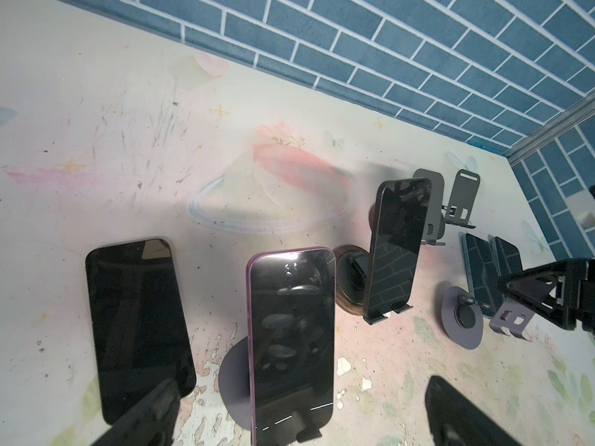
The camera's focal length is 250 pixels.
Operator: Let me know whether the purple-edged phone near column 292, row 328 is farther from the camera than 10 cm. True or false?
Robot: True.
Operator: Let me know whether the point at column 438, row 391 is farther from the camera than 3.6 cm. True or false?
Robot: True.
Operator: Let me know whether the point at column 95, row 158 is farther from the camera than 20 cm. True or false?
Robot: True.
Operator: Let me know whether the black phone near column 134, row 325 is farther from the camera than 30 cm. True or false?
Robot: False.
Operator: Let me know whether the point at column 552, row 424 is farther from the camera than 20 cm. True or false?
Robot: True.
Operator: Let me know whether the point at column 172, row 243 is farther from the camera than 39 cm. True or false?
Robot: False.
